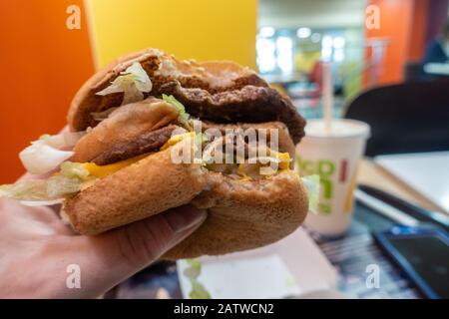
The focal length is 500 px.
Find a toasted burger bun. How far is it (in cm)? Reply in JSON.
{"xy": [192, 91], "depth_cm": 25.3}
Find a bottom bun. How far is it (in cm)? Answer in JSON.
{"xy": [244, 214], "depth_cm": 26.5}
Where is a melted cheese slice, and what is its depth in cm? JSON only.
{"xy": [110, 166], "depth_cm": 23.5}
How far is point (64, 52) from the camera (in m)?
0.248
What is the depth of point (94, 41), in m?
0.243
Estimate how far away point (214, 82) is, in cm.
26.1
